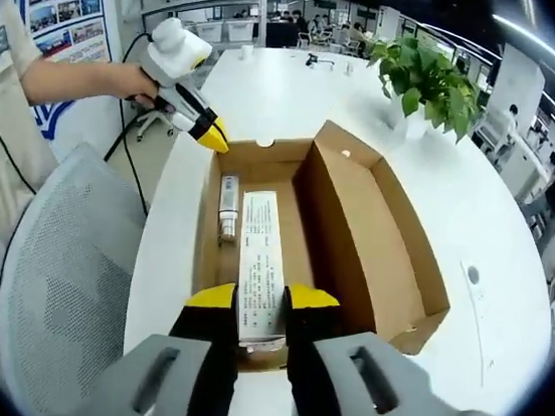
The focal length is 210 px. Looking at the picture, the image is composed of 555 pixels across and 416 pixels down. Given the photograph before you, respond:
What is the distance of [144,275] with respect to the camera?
0.25 m

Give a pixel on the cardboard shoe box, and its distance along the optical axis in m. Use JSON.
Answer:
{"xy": [362, 227], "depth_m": 0.238}

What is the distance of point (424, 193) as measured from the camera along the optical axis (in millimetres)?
390

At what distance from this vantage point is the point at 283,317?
106 mm

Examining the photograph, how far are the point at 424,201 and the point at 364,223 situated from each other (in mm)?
246

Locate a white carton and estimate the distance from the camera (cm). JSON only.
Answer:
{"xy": [259, 258], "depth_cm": 12.8}

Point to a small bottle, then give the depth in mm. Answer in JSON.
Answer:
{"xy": [228, 207], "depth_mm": 297}

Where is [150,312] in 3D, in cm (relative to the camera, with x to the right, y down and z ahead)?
(-16.3, 14.2, 21.8)

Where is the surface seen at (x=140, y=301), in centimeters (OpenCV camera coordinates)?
(-18.2, 13.3, 22.3)

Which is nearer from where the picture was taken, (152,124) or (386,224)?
(386,224)

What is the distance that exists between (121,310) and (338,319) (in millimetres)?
332

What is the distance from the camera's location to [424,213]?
35.6 cm

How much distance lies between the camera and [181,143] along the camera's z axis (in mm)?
433

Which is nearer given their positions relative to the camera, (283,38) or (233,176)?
(233,176)

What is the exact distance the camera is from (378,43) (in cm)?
41.0

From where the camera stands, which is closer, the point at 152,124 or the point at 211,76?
the point at 211,76

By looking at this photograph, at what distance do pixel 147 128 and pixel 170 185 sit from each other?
2.00m

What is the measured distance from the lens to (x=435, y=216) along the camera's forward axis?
0.35 m

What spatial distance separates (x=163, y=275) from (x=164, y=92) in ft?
0.80

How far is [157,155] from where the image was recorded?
157.2 cm
